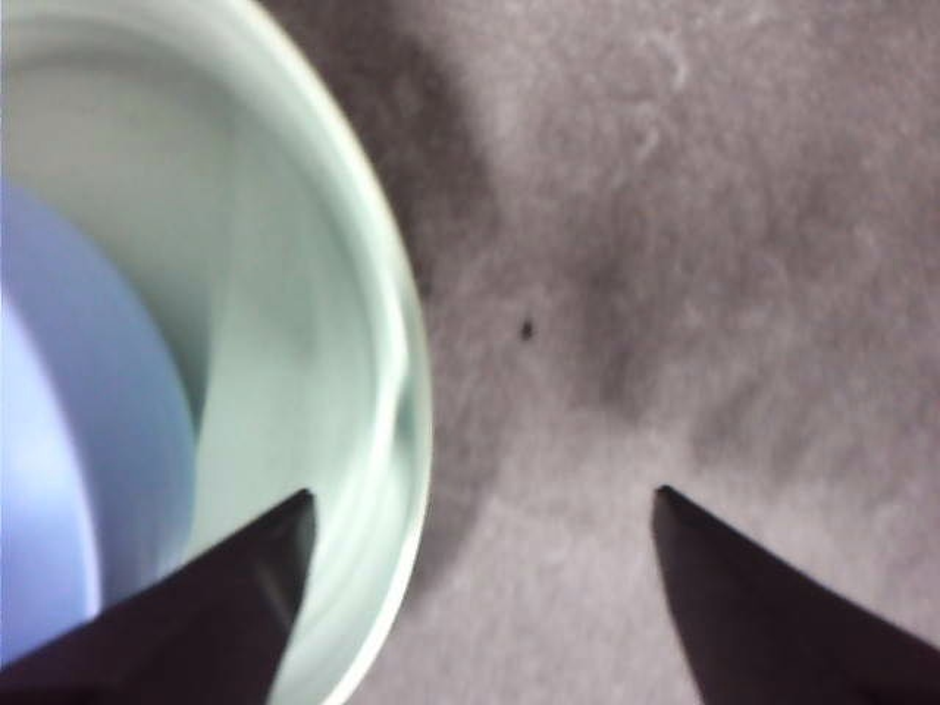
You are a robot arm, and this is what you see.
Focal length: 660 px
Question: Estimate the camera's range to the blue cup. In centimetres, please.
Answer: 10.0 centimetres

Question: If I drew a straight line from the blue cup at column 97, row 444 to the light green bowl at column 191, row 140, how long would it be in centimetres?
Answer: 7.7 centimetres

